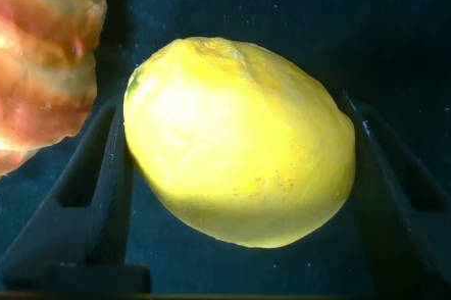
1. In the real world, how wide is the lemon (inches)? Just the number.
2.3
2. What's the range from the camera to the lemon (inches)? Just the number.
3.4
